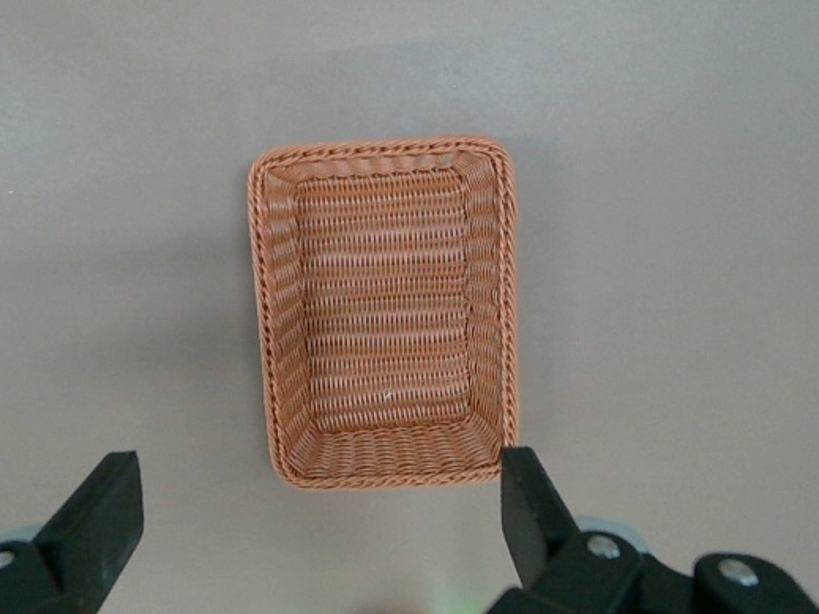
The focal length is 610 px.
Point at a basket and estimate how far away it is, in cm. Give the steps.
Position in the image: (384, 242)
Edges: (378, 142), (396, 484)
Size in pixels = sqrt((396 - 378)^2 + (484 - 142)^2) = 342 px
True size: about 33.1 cm
Depth = focal length * true size / size in pixels = 610 * 33.1 / 342 = 59.0 cm
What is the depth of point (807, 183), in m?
0.598
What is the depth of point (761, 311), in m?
0.621
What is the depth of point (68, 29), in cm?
60.3
